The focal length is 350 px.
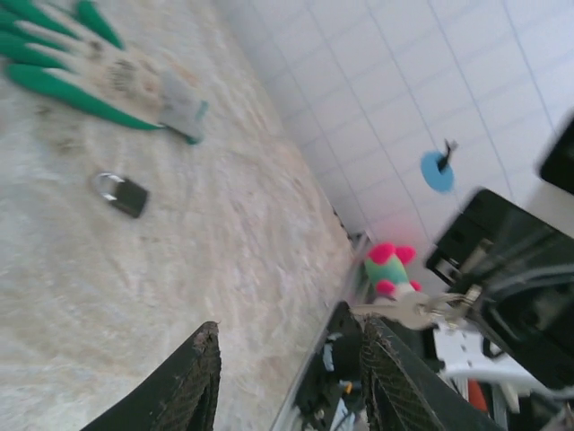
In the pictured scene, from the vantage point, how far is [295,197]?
587mm

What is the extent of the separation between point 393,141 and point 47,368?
1.985 feet

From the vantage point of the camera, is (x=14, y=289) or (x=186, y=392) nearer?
(x=186, y=392)

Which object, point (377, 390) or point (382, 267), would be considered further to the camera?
point (382, 267)

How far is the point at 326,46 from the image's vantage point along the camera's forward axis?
628 mm

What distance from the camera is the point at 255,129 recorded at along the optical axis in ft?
1.83

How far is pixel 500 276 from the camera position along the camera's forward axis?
0.14 m

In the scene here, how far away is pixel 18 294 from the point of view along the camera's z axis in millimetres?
249

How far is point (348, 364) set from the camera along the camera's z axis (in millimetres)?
465

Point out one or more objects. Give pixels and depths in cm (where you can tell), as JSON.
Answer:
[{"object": "key", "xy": [404, 310]}, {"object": "glove", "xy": [81, 67], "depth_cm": 32.5}]

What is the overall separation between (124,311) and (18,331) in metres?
0.08

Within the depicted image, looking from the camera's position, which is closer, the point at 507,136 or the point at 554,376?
the point at 554,376

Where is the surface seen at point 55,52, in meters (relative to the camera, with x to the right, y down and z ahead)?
(-0.202, -0.144, 0.304)

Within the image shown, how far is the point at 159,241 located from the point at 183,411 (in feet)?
1.01

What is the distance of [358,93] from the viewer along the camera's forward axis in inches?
25.31

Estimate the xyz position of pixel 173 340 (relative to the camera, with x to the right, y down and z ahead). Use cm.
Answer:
(-10.6, 11.6, 33.1)

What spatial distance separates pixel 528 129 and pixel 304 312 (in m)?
0.47

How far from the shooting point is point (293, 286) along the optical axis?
0.50 meters
